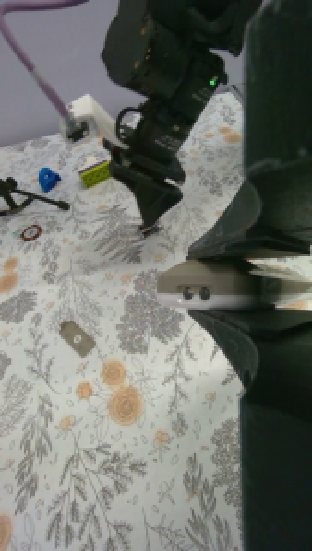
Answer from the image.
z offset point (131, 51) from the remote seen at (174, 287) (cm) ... 10.6
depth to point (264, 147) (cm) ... 3.3
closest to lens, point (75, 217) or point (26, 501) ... point (26, 501)
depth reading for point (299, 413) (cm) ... 3.2
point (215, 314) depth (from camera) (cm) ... 10.3
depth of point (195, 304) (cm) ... 11.5
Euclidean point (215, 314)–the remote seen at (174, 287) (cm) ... 2.4
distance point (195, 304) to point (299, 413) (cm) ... 8.3
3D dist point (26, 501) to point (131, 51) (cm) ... 42.4
